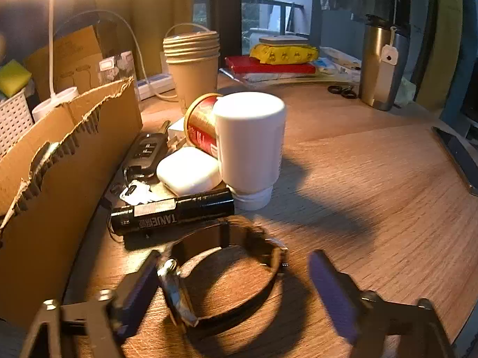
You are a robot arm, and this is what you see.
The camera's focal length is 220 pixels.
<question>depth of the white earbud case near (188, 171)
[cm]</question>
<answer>16.1 centimeters from the camera.</answer>
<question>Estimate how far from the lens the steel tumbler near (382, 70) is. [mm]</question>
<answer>239 millimeters or so.</answer>
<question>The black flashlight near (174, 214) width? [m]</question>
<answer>Looks like 0.017 meters.</answer>
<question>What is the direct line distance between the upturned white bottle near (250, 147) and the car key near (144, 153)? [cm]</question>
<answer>roughly 12.0 centimeters</answer>
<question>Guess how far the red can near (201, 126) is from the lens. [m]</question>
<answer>It's 0.169 meters away.</answer>
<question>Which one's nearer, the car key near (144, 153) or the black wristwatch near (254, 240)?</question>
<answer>the black wristwatch</answer>
